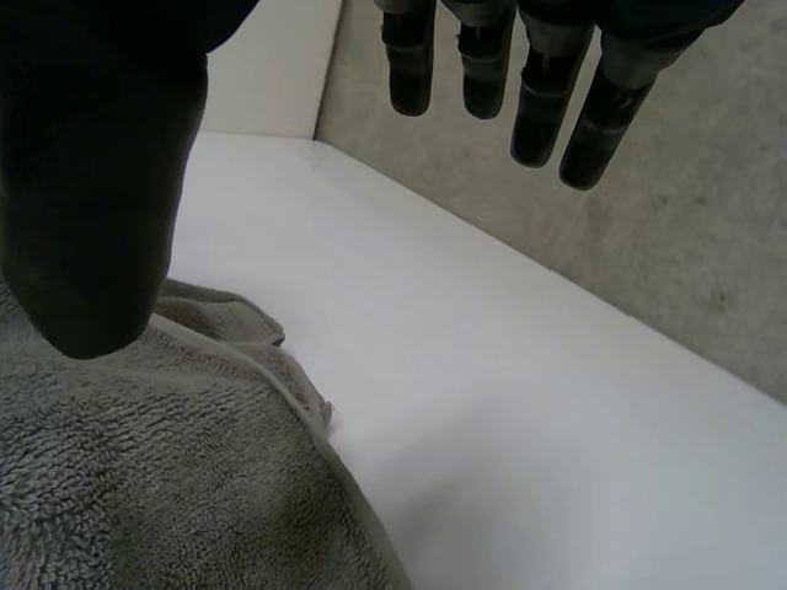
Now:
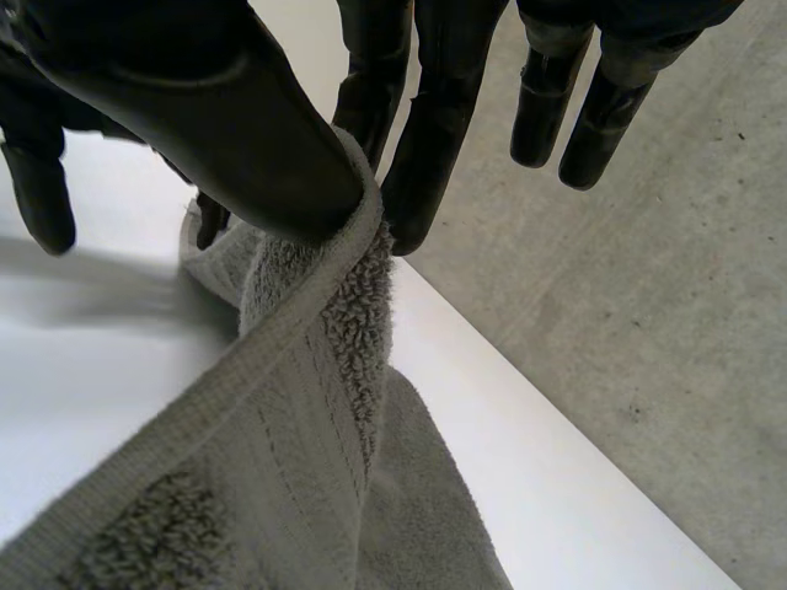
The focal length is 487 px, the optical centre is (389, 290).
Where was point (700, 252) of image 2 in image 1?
[762, 97]
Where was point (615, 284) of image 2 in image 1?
[666, 164]
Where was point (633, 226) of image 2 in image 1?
[674, 92]
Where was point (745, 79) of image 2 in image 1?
out of view
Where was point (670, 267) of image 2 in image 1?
[728, 125]
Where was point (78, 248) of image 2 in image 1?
hidden
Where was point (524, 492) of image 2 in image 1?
[609, 407]
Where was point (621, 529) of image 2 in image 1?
[730, 426]
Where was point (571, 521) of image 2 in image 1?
[670, 428]
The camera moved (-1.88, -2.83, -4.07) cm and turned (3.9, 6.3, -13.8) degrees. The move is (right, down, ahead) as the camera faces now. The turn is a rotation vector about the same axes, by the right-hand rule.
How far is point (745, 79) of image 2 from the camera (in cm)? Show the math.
Same point in image 1: out of view, so can't triangulate
Depth by eye ≈ 59.3 cm
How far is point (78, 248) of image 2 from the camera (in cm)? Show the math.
Same point in image 1: hidden, so can't triangulate
Depth by eye ≈ 42.1 cm
